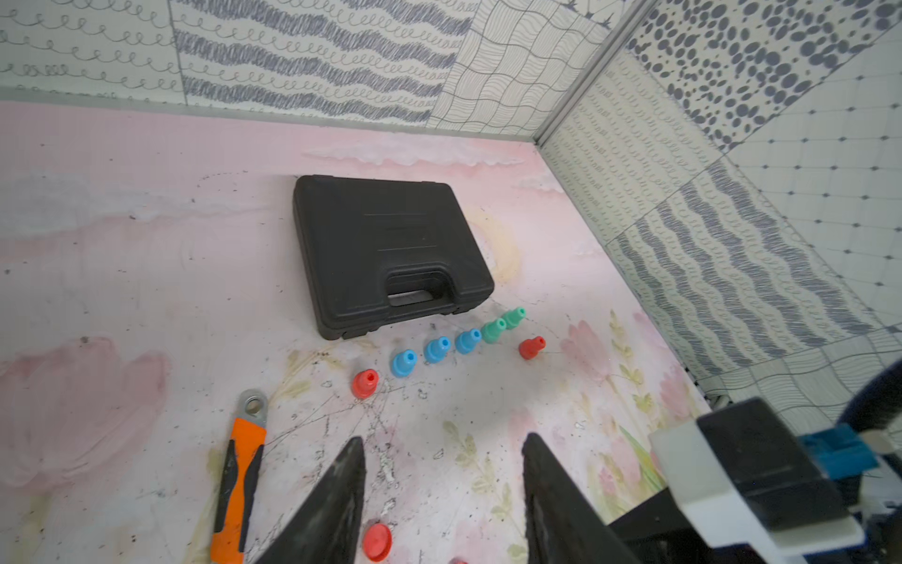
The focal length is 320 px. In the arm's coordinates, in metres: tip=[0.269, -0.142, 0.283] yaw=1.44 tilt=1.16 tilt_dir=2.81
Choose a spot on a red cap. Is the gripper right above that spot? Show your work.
Red cap: pixel (377, 540)
Going straight down, the gripper lands at: (323, 503)
Error right in the picture: about 0.055 m
Error up in the picture: about -0.026 m
Picture right, in the arm's axes = (cos(yaw), sin(yaw)) = (cos(1.44), sin(1.44)) = (0.130, 0.991)
Picture up, in the arm's axes = (-sin(yaw), cos(yaw)) = (-0.991, 0.130)
Move = error right * picture right + error up * picture up = 0.055 * (0.130, 0.991) + (-0.026) * (-0.991, 0.130) = (0.033, 0.051) m
New position = tip + move = (0.269, -0.142) + (0.033, 0.051) = (0.302, -0.091) m
Distance to move = sqrt(0.033^2 + 0.051^2) = 0.061 m
Lined up (within 0.02 m)? 0.061 >= 0.02, so no
